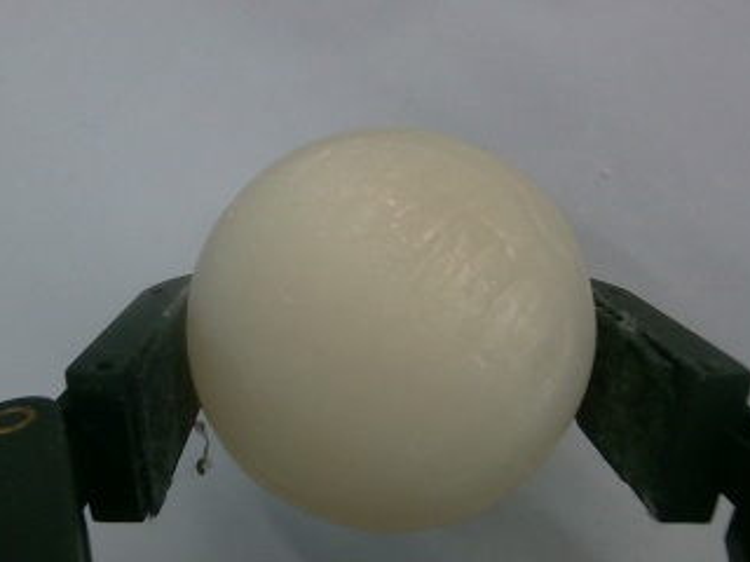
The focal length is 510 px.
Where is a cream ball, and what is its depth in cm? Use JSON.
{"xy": [392, 310], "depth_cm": 7.0}
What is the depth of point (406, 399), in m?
0.07
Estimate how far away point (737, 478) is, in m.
0.07
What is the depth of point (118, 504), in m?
0.07
